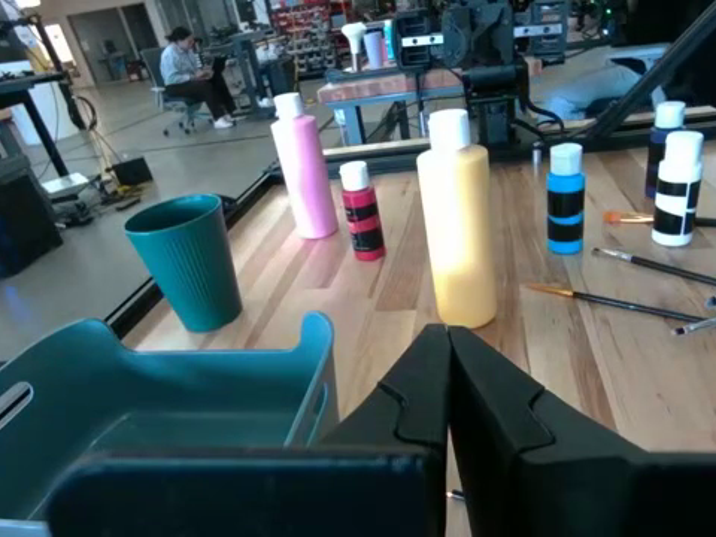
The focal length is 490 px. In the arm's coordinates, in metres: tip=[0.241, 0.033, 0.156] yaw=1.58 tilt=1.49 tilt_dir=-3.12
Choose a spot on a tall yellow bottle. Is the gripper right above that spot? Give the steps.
Tall yellow bottle: pixel (454, 163)
Where the gripper would land: below the image
Gap right in the image ≈ 0.022 m
Gap up in the image ≈ 0.233 m
Image right, in the arm's axes = (cos(yaw), sin(yaw)) = (cos(1.58), sin(1.58)) = (-0.009, 1.000)
Image up, in the arm's axes = (-sin(yaw), cos(yaw)) = (-1.000, -0.009)
Move = gap right × image right + gap up × image up = 0.022 × (-0.009, 1.000) + 0.233 × (-1.000, -0.009) = (-0.233, 0.020) m
Goal = tip + move = (0.241, 0.033) + (-0.233, 0.020) = (0.008, 0.053) m
Distance to move = √((-0.233)² + 0.020²) = 0.234 m
Lined up (within 0.02 m)? 0.234 ≥ 0.02, so no
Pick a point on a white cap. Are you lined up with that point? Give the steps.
White cap: pixel (448, 120)
Where the gripper would land: below the image
Gap right in the image ≈ 0.021 m
Gap up in the image ≈ 0.240 m
Image right, in the arm's axes = (cos(yaw), sin(yaw)) = (cos(1.58), sin(1.58)) = (-0.009, 1.000)
Image up, in the arm's axes = (-sin(yaw), cos(yaw)) = (-1.000, -0.009)
Move = gap right × image right + gap up × image up = 0.021 × (-0.009, 1.000) + 0.240 × (-1.000, -0.009) = (-0.240, 0.019) m
Goal = tip + move = (0.241, 0.033) + (-0.240, 0.019) = (0.001, 0.052) m
Distance to move = √((-0.240)² + 0.019²) = 0.241 m
Lined up (within 0.02 m)? 0.241 ≥ 0.02, so no
